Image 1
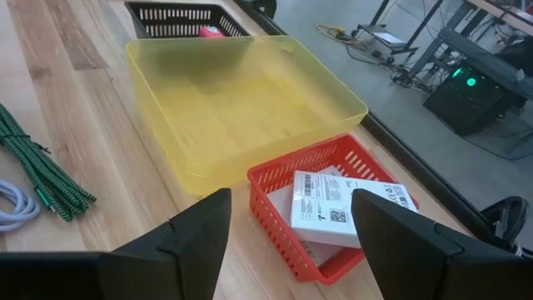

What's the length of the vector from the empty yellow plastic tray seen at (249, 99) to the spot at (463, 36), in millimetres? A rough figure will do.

3012

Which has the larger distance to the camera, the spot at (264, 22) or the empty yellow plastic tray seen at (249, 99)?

spot at (264, 22)

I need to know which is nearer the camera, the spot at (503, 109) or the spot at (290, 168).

spot at (290, 168)

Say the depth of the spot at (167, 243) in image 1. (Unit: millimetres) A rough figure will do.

62

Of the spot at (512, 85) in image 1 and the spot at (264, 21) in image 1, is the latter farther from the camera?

no

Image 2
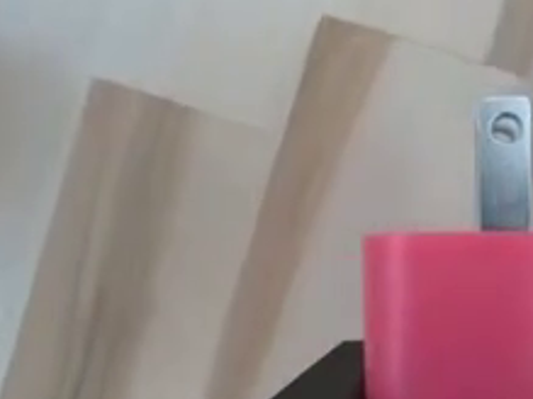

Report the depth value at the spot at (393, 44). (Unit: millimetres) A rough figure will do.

160

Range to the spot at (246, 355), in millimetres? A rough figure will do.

167

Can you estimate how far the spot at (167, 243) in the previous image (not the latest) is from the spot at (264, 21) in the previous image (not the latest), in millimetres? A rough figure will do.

587

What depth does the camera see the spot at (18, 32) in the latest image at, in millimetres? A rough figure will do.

185

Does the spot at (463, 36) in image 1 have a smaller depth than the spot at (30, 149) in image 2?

no

